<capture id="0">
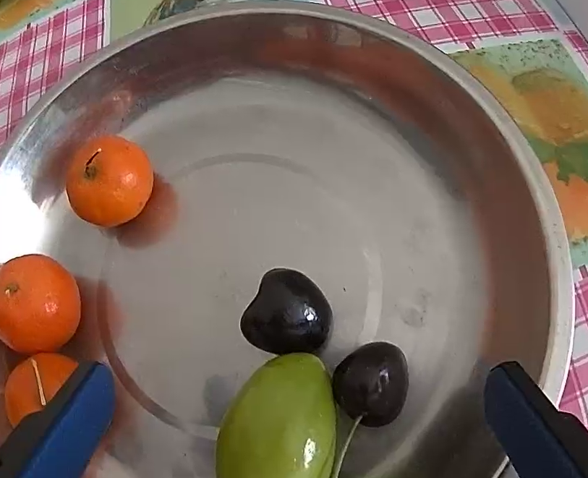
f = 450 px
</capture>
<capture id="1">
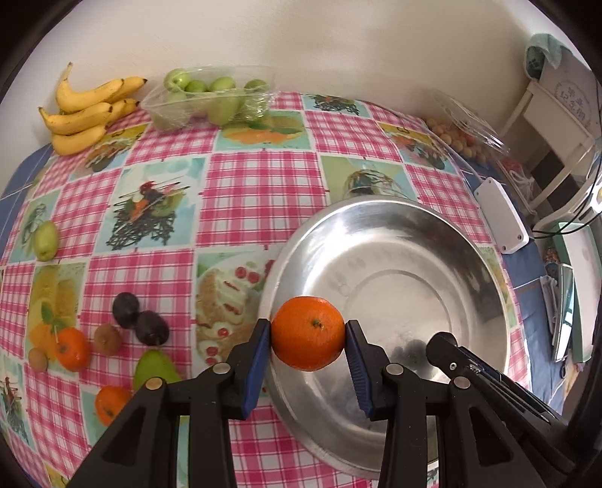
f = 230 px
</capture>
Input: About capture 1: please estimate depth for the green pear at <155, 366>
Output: 0.114 m
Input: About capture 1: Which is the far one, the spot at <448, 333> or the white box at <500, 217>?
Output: The white box at <500, 217>
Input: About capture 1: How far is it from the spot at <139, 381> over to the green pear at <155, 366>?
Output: 0.017 m
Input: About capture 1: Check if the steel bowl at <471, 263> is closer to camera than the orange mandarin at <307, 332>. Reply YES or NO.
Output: NO
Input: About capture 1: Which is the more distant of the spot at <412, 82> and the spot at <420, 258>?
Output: The spot at <412, 82>
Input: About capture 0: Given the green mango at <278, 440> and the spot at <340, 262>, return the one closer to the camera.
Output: The green mango at <278, 440>
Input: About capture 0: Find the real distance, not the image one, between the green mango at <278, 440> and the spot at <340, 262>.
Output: 0.072 m
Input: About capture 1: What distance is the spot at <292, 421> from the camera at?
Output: 0.111 m
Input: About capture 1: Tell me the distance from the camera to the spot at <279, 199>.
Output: 0.218 m
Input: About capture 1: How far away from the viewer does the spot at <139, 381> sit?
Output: 0.107 m
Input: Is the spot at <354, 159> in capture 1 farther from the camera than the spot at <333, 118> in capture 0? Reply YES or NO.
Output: YES
